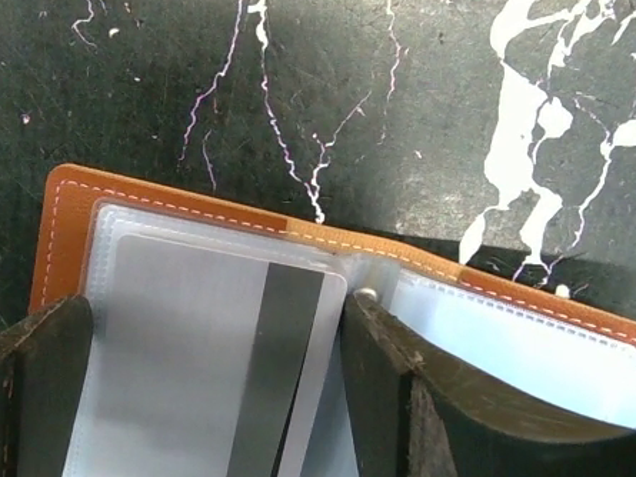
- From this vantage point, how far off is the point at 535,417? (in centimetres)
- about 7.6 cm
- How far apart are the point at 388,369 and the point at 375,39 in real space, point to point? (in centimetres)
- about 7.3 cm
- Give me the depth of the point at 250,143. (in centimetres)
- about 14.3 cm
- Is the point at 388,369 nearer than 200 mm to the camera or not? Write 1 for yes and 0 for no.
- 1
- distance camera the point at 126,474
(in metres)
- about 0.161 m
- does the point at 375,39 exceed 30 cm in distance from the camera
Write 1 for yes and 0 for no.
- 0
